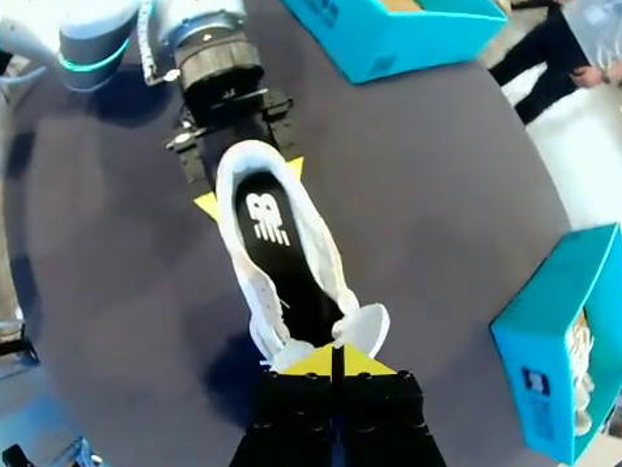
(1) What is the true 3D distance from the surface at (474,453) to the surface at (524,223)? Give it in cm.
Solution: ~41.8 cm
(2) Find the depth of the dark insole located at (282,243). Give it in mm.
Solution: ~270 mm
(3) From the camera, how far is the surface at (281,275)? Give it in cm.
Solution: ~26.5 cm
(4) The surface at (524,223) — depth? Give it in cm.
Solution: ~36.8 cm
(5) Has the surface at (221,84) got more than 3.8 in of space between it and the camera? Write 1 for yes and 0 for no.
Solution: 1
